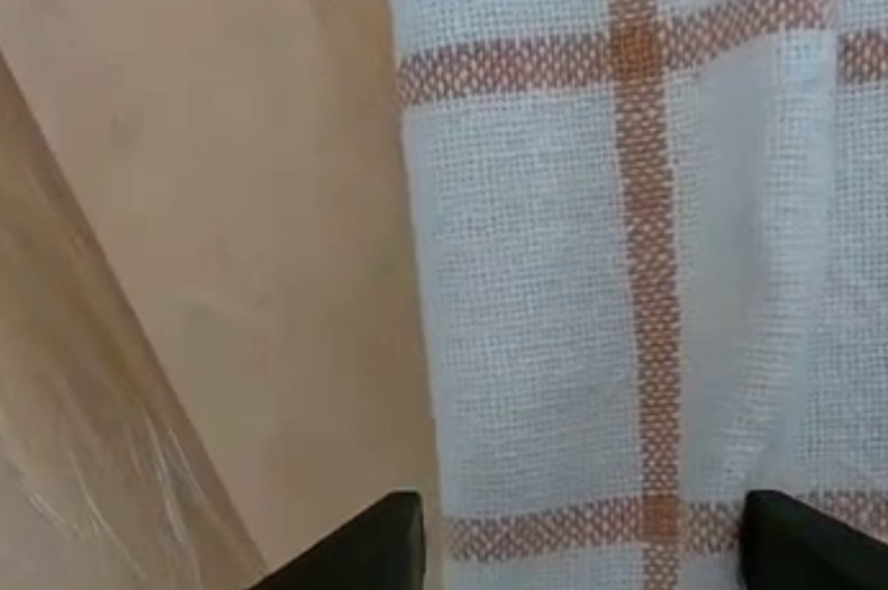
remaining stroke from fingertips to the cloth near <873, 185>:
1.8cm
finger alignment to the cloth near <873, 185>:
Right 3.8cm and up 4.2cm
